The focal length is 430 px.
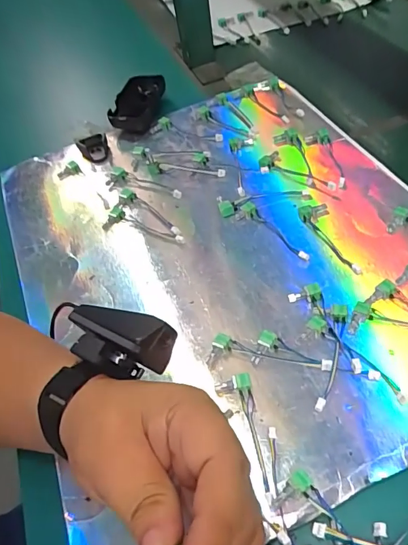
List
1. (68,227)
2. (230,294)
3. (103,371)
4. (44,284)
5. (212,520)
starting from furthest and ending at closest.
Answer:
(68,227)
(44,284)
(230,294)
(103,371)
(212,520)

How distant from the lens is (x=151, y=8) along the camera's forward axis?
987 millimetres

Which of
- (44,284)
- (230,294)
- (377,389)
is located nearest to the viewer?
(377,389)

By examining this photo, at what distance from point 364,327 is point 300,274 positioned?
7.7cm

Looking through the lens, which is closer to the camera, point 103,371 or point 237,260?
point 103,371

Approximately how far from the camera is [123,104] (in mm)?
562

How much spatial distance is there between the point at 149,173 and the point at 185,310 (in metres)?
0.209

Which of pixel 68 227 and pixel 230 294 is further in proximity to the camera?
pixel 68 227

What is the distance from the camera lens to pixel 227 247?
0.428 m

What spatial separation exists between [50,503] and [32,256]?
24.3 cm

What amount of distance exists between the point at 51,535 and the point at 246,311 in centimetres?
22.4

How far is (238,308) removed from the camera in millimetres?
374

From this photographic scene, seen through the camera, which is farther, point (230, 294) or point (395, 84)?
point (395, 84)

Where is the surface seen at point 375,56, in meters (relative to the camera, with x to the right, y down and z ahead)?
(0.269, -0.337, 0.686)

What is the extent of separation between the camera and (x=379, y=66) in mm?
678

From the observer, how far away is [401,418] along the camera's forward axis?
0.916 feet

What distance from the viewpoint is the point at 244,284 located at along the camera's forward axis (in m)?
0.387

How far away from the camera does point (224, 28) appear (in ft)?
2.574

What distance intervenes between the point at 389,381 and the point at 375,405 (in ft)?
0.066

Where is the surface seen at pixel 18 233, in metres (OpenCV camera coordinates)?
(-0.199, -0.041, 0.476)

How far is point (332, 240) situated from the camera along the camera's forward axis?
411 mm

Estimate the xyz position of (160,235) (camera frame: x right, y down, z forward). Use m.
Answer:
(-0.045, -0.037, 0.445)

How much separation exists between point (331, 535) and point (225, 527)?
144 mm
